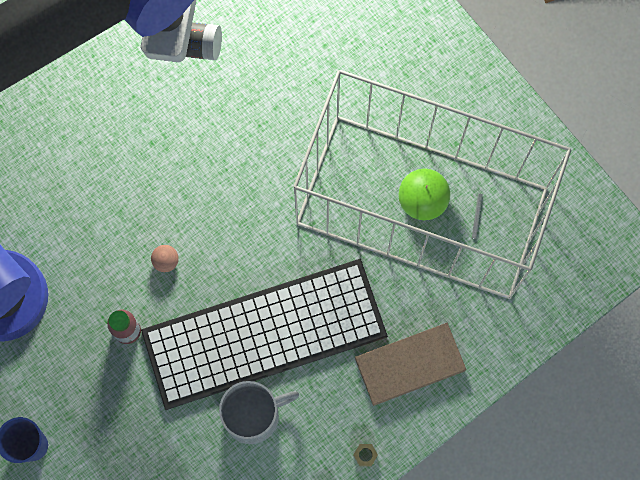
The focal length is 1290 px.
Q: need distance the nut @ 368,447 to the cup @ 22,441
A: 0.52 m
Q: How far does the mug @ 252,411 lie from the point of view of this shot?
A: 1.97 m
Q: Tell me the distance from the camera to the nut @ 368,447.
A: 1.94 m
Q: How far does the surface at 242,103 lie from the point of view of this shot?
A: 2.09 m
Q: How far apart, point to point, are the mug @ 252,411 and the bottle @ 124,326?
A: 0.24 m
